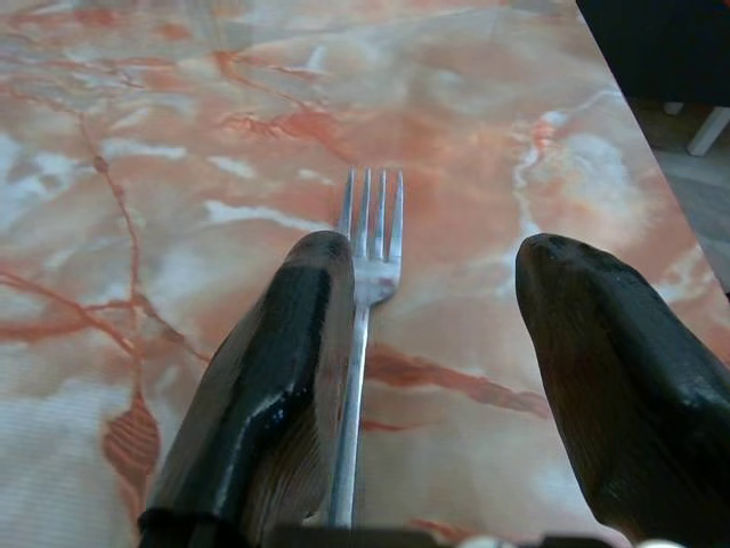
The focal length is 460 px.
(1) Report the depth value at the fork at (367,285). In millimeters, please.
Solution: 152 mm
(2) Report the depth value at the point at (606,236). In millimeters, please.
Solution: 177 mm
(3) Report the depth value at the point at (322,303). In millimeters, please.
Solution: 68 mm
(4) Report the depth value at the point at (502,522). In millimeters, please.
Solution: 110 mm
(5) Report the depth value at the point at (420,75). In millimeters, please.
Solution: 265 mm
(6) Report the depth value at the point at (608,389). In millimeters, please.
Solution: 64 mm
